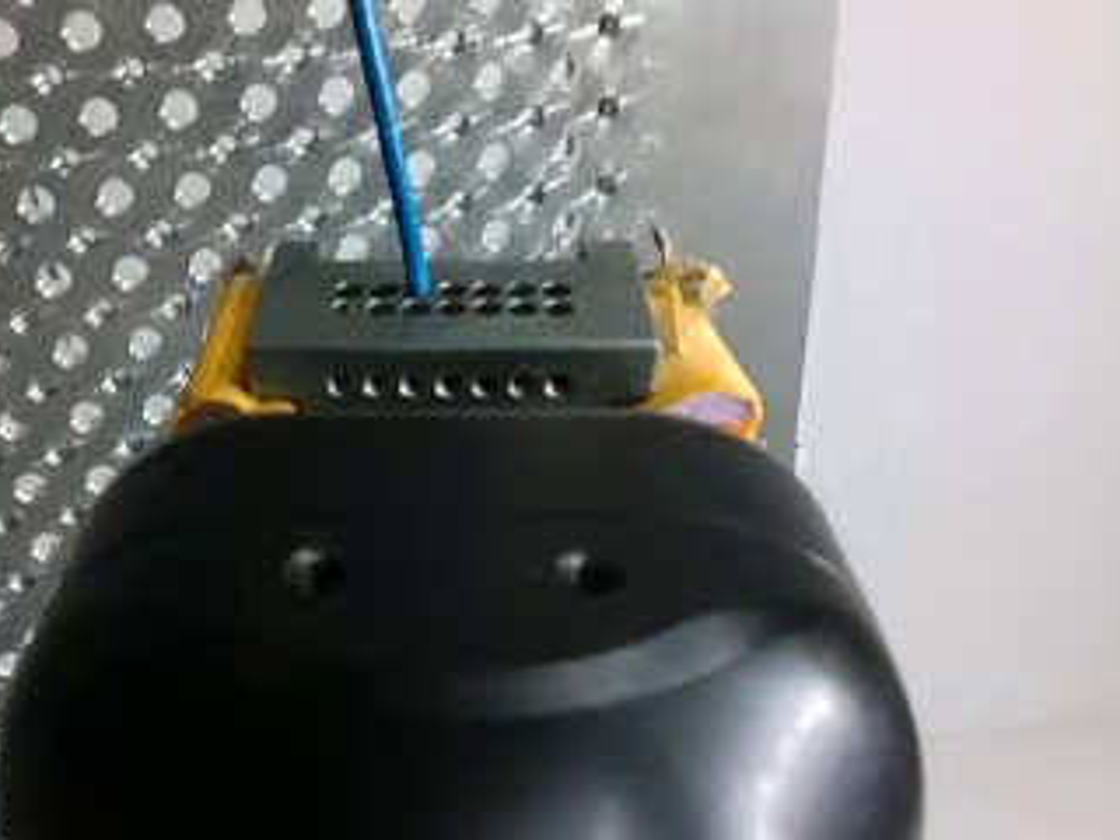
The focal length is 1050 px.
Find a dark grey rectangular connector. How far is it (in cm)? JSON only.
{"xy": [533, 334], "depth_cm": 12.3}
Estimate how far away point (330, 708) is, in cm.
6.9
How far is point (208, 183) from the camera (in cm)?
27.7
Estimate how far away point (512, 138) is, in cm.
28.2
